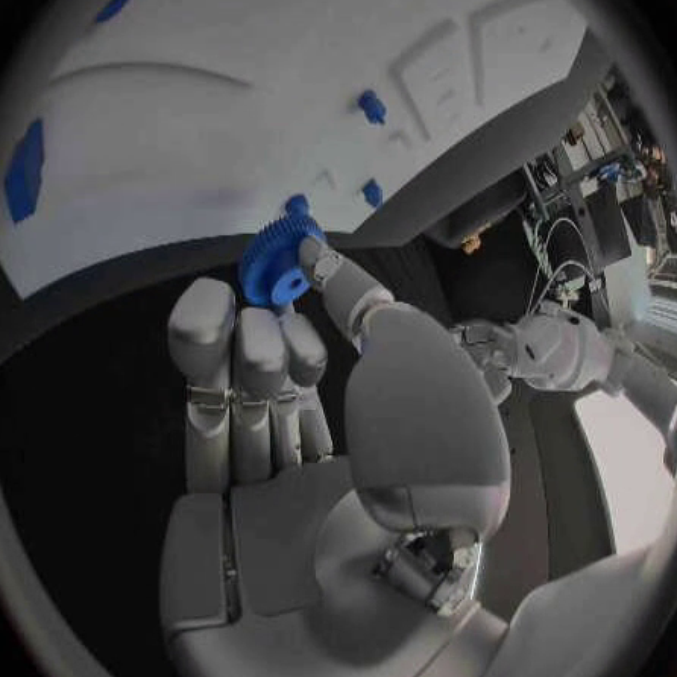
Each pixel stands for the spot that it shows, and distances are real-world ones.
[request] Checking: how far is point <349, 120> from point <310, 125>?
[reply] 3.1 cm
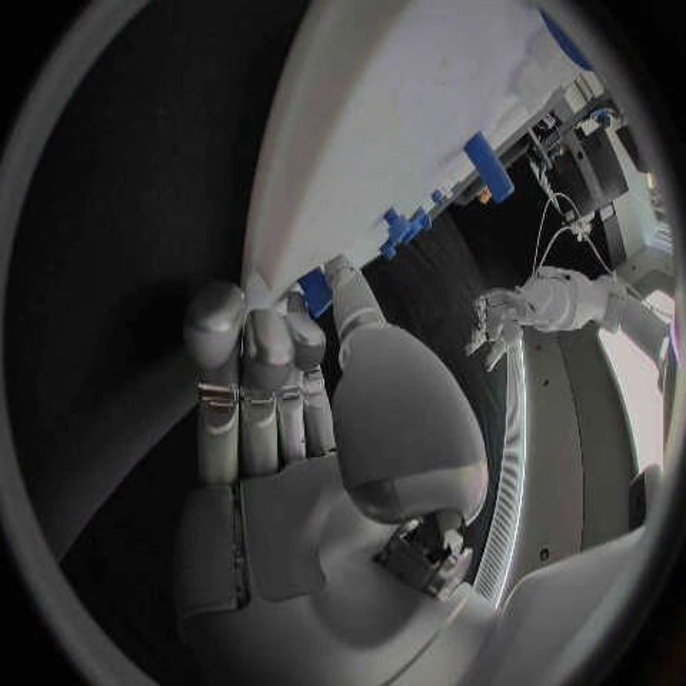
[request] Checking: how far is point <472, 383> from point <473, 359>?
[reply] 20.1 cm
